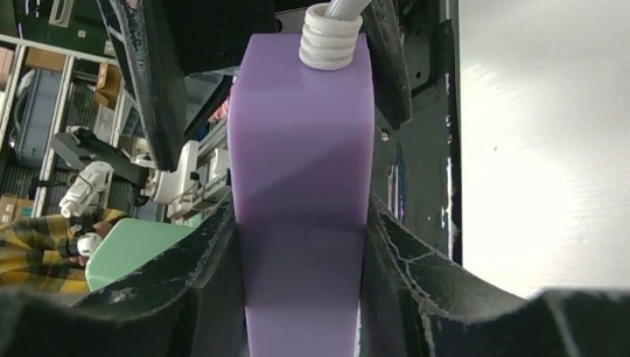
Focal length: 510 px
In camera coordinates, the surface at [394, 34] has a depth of 12.9 centimeters.
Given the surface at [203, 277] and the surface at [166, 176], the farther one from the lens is the surface at [166, 176].
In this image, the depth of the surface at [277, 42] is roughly 12.1 centimeters.
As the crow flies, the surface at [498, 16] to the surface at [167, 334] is 35.1 centimeters.
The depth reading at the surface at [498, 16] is 35.0 centimeters.
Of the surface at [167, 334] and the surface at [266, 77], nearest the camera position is the surface at [167, 334].
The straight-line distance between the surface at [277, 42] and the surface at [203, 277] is 6.2 centimeters.
